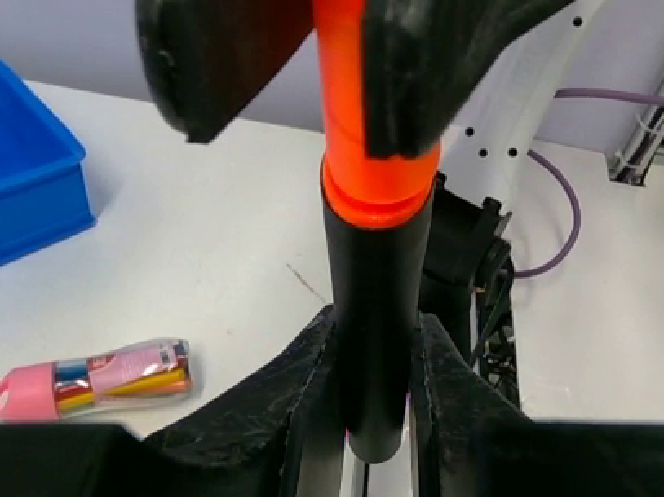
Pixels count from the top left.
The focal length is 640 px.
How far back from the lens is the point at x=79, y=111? 75 cm
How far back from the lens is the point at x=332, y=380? 10 cm
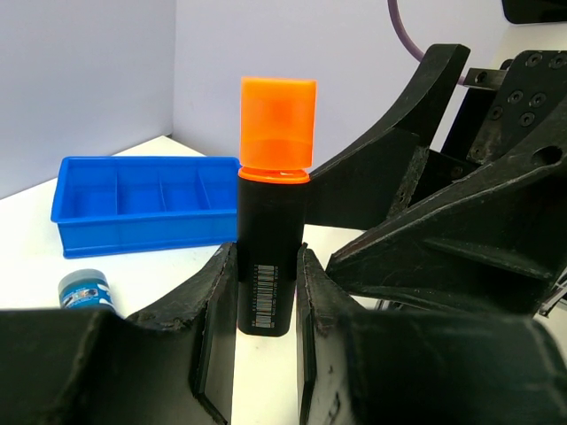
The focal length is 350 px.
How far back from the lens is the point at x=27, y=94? 62 cm
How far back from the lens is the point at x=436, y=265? 12 cm
